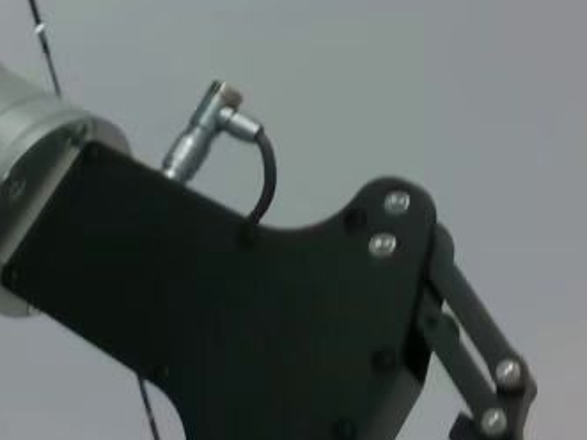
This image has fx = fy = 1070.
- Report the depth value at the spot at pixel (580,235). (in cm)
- The depth is 80.4 centimeters.
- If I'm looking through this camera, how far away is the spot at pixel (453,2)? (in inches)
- Maybe 30.0 inches.
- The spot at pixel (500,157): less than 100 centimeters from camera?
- yes
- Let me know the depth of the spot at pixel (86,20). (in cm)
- Close to 70.6 centimeters.
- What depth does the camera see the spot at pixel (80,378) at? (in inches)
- Somewhere near 28.9 inches.
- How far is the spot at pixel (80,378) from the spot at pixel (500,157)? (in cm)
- I get 33.5 centimeters.
